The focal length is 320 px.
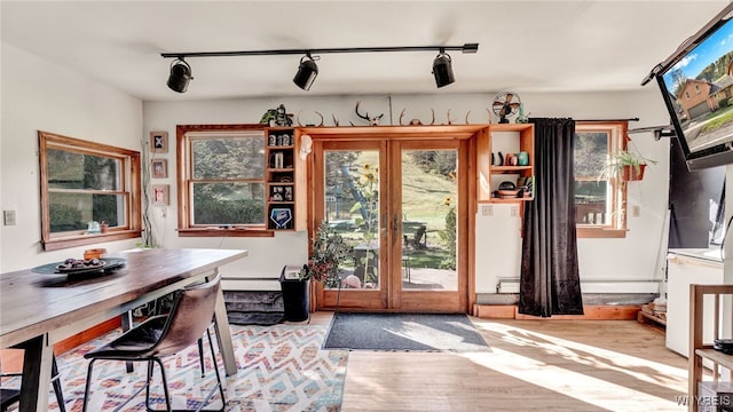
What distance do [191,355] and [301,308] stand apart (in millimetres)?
1066

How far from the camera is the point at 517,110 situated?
11.0ft

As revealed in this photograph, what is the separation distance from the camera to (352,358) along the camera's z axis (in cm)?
266

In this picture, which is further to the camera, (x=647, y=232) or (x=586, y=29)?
(x=647, y=232)

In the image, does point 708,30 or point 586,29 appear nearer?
point 708,30

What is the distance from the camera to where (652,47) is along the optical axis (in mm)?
2479

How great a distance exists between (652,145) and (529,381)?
9.59ft

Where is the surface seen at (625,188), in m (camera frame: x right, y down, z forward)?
(2.79, -0.19, 3.48)

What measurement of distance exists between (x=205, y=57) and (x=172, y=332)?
2.16 meters

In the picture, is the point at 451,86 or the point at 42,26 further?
the point at 451,86

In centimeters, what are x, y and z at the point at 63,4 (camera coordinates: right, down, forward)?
(-179, -120, 191)

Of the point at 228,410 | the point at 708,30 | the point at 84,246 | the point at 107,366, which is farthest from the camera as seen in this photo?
the point at 84,246

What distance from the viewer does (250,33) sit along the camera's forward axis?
227 cm

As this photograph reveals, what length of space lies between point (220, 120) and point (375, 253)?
2332 mm

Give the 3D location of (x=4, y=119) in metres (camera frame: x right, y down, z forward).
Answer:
(-2.66, -0.63, 2.37)

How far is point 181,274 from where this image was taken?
5.98 ft

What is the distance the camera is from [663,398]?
2.13 meters

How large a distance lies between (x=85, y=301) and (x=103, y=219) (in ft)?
8.44

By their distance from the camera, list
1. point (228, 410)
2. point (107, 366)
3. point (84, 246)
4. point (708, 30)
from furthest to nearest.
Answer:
point (84, 246), point (107, 366), point (228, 410), point (708, 30)

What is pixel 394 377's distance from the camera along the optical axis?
2393mm

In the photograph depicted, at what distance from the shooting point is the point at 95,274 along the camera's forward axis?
5.84ft

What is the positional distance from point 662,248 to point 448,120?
8.91 feet

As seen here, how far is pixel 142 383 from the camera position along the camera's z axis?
7.56ft
